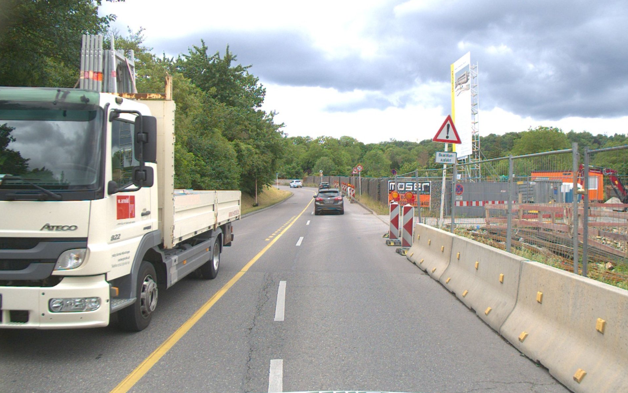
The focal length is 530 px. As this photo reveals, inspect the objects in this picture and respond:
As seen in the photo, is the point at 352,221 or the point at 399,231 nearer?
the point at 399,231

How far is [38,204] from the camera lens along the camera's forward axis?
17.0 feet

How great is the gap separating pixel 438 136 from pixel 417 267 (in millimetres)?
4377

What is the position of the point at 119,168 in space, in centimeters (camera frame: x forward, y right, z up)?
(624, -226, 31)

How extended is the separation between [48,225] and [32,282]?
0.55 meters

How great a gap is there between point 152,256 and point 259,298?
7.69 feet

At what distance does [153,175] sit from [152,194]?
21.8 inches

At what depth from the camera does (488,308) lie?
6.75 metres

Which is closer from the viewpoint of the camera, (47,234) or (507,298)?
(47,234)

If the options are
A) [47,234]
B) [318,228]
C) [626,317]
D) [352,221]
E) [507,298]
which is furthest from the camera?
[352,221]

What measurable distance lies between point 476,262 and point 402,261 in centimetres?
437

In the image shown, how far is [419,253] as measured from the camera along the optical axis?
11962 millimetres

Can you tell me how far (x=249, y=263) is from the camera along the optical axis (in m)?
11.6

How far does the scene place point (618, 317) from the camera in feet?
13.4

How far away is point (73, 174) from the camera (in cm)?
655

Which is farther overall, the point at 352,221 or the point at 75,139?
the point at 352,221

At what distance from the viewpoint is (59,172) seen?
6.60 meters

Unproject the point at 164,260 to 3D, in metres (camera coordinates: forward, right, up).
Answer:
(6.56, -1.83, -0.74)

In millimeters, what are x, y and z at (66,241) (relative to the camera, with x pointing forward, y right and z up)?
(5196, -2394, -415)

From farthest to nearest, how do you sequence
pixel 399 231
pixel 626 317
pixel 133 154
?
pixel 399 231
pixel 133 154
pixel 626 317

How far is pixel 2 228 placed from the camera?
17.2 ft

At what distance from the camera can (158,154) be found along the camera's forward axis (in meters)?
6.77

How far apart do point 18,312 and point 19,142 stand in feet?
6.81
